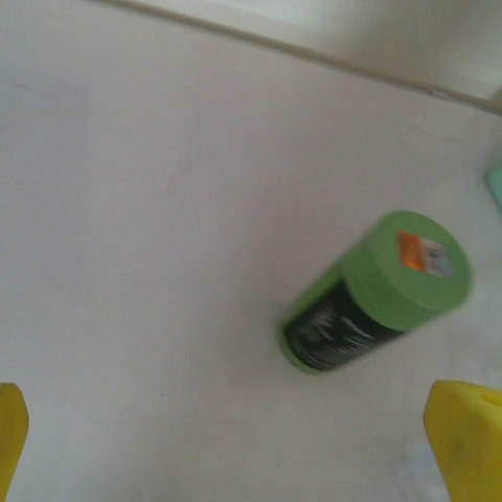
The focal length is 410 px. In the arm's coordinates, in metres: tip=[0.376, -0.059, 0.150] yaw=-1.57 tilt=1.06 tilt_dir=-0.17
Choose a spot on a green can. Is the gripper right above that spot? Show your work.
Green can: at (404, 274)
Spot straight below the gripper: (146, 466)
Error right in the picture ≈ 0.084 m
Error up in the picture ≈ 0.061 m
Picture right, in the arm's axes = (cos(yaw), sin(yaw)) = (cos(-1.57), sin(-1.57)) = (0.001, -1.000)
Picture up, in the arm's axes = (-sin(yaw), cos(yaw)) = (1.000, 0.001)
Move = error right × picture right + error up × picture up = 0.084 × (0.001, -1.000) + 0.061 × (1.000, 0.001) = (0.061, -0.084) m
Target = tip + move = (0.376, -0.059) + (0.061, -0.084) = (0.437, -0.143) m
Length of the move = √(0.061² + (-0.084)²) = 0.104 m
Lined up (within 0.02 m)? 0.104 ≥ 0.02, so no
